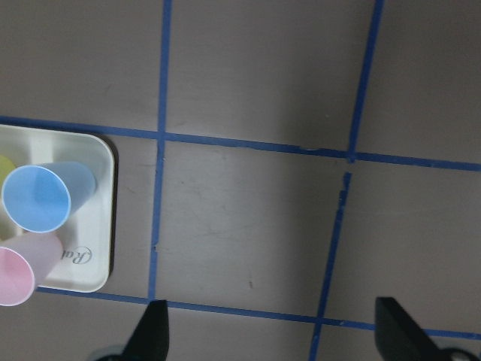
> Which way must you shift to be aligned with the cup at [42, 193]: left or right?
Left, as far as I can tell.
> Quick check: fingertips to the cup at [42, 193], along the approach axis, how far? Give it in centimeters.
Estimated 26.4 centimeters.
